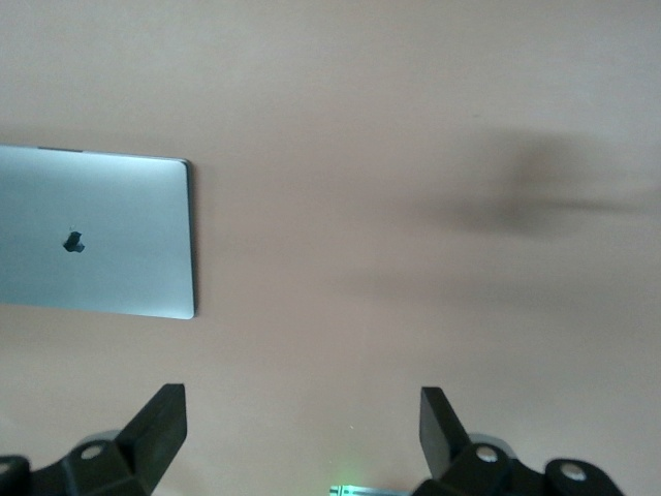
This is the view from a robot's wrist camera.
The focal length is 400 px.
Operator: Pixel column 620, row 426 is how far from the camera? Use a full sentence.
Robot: In this image, the depth of pixel column 620, row 426 is roughly 59.0 cm.
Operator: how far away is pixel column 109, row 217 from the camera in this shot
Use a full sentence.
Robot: From the viewpoint of this photo, pixel column 109, row 217 is 49.1 cm away.
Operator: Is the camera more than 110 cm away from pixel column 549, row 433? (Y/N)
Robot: N
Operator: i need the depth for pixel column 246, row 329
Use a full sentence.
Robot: In camera coordinates, pixel column 246, row 329 has a depth of 54.9 cm.
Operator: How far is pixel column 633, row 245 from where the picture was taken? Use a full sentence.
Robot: The estimated depth of pixel column 633, row 245 from the camera is 49.9 cm.
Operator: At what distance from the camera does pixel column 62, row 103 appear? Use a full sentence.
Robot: From the lens, pixel column 62, row 103 is about 45.7 cm away.
